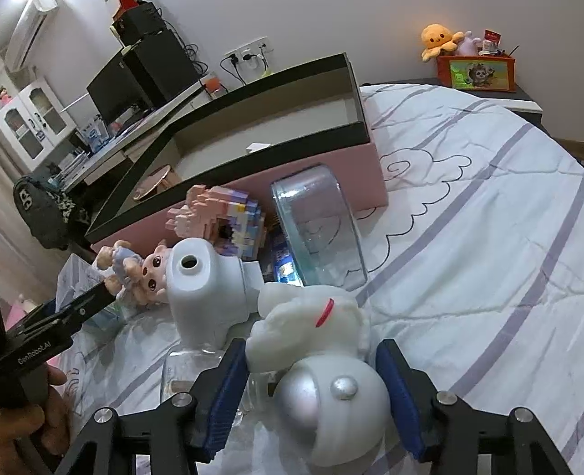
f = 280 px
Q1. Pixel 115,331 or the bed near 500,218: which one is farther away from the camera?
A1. Pixel 115,331

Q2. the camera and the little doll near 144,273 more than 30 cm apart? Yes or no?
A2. No

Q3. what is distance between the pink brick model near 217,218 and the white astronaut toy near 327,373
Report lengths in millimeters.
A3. ~112 mm

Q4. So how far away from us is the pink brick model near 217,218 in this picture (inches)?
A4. ~6.4 in

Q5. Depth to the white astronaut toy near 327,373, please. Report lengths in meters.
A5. ~0.080 m

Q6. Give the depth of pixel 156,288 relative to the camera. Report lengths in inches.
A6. ~6.9 in

